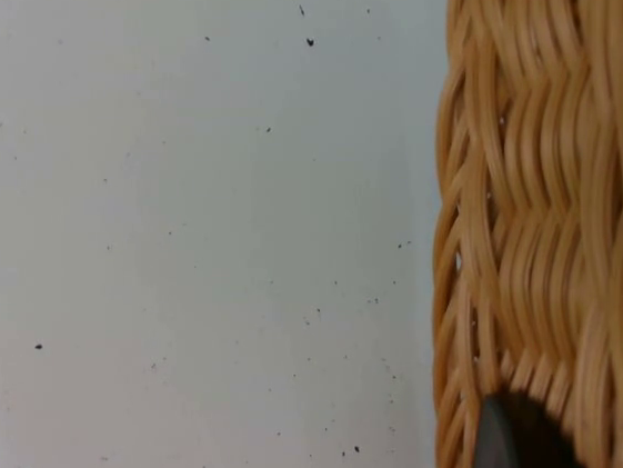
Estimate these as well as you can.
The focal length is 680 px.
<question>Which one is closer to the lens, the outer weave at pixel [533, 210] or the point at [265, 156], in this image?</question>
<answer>The outer weave at pixel [533, 210].</answer>
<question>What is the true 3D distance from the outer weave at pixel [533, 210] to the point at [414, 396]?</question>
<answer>Approximately 16.2 centimetres.</answer>
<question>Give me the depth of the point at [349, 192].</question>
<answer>Approximately 24.1 centimetres.</answer>
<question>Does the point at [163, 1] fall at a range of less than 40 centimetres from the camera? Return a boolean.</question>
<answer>True</answer>
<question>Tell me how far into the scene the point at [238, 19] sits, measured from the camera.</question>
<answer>Approximately 22.3 centimetres.</answer>
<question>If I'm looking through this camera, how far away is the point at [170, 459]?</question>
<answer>Approximately 20.9 centimetres.</answer>
